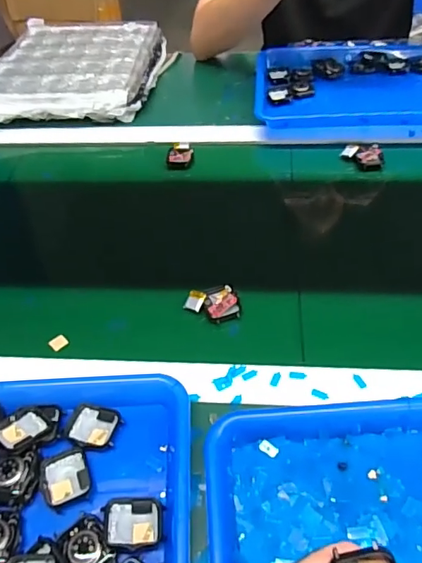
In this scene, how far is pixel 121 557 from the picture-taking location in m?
0.34

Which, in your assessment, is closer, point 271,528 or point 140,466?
point 271,528

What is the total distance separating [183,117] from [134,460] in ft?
1.86

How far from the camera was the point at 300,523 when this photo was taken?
1.150 ft

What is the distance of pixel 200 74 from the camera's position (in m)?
0.89

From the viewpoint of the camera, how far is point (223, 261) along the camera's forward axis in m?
1.11

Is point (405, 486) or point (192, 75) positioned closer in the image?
point (405, 486)

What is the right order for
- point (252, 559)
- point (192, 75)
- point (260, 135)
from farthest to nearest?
point (192, 75)
point (260, 135)
point (252, 559)

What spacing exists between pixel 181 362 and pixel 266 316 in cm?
10.1

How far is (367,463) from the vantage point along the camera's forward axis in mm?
379

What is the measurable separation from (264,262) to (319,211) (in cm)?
17.3

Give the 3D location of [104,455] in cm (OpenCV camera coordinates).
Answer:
(-8.9, 14.6, 39.3)

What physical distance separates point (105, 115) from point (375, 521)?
0.67 meters

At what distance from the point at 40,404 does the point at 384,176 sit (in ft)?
1.70

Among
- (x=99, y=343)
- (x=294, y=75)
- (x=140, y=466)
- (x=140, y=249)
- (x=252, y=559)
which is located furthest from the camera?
(x=140, y=249)

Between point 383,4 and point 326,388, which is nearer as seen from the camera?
point 326,388

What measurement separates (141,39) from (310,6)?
317 mm

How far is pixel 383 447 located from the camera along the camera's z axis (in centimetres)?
38.7

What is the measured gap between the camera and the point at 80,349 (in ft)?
1.59

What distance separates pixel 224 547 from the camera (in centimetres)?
33.0

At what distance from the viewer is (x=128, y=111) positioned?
0.77 m

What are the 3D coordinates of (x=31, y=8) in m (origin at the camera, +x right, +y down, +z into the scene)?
(-0.634, -0.962, 1.738)

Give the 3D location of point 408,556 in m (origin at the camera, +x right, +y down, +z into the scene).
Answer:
(0.141, 0.197, 0.331)
